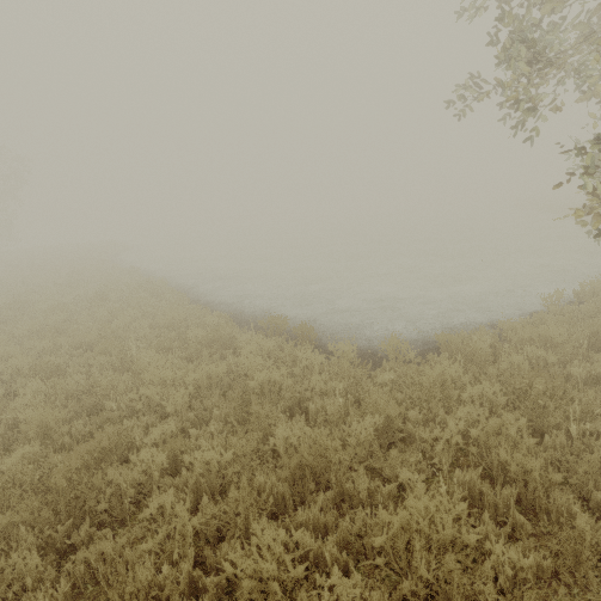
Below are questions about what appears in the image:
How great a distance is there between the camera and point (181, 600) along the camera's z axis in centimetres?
300

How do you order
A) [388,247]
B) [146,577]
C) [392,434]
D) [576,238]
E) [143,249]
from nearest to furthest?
1. [146,577]
2. [392,434]
3. [576,238]
4. [388,247]
5. [143,249]

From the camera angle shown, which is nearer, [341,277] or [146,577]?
[146,577]

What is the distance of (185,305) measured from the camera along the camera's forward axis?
40.1ft

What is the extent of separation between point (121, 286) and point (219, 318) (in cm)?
787

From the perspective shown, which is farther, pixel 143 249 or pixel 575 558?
pixel 143 249

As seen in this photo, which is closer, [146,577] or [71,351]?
[146,577]

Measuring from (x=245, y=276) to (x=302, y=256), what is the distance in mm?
6832

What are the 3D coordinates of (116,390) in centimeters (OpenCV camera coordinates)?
(-299, 146, 629)

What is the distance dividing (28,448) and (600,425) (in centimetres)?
681

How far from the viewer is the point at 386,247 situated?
1000 inches

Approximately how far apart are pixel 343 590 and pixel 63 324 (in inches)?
406

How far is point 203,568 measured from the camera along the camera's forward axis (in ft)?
11.4

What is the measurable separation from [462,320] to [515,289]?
148 inches

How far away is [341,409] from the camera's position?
5262 mm

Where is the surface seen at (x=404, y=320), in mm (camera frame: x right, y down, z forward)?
(2688, 517, 9829)

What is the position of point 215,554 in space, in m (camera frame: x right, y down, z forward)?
(-0.78, 2.34, 3.57)

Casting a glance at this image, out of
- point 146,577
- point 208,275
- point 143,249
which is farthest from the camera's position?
point 143,249

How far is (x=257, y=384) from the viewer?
5754 millimetres

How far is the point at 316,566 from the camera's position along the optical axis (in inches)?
134
